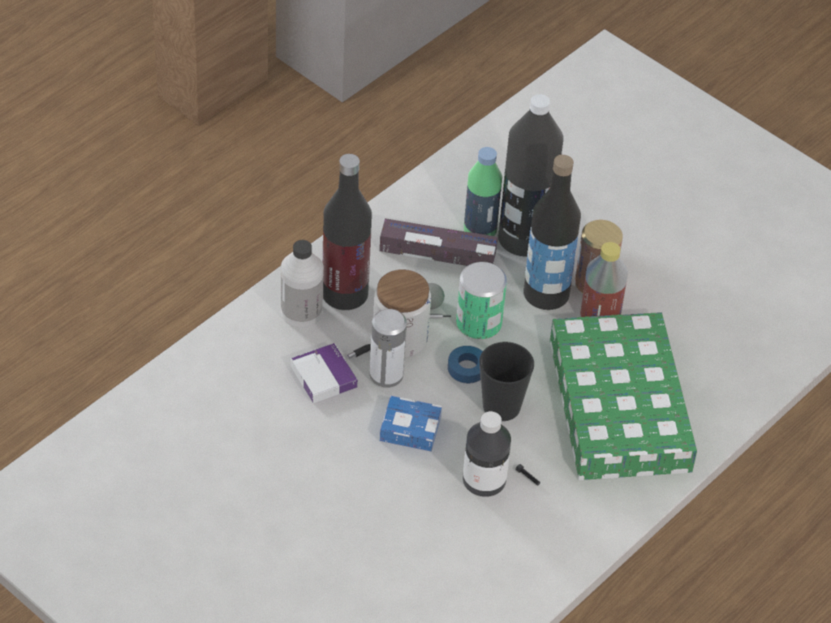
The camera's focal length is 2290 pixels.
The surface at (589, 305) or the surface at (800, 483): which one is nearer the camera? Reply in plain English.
The closer one is the surface at (589, 305).
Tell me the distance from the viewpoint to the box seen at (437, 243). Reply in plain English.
3.75 meters or so.
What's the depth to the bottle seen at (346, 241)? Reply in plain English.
It's roughly 3.57 meters from the lens.
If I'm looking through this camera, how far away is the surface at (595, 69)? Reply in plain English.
Close to 4.10 meters.
